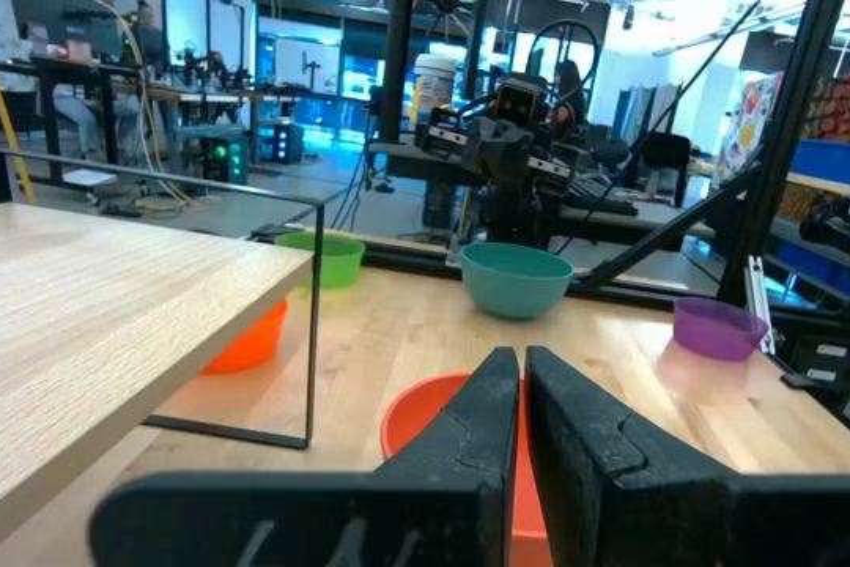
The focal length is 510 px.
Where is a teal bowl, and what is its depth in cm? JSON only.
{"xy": [517, 277], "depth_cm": 60.3}
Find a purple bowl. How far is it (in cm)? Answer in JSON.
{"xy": [716, 329], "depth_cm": 62.7}
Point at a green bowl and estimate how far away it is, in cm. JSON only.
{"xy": [342, 244], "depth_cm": 72.8}
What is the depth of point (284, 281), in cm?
27.9
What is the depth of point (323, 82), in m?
4.240
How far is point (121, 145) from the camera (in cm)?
399.0
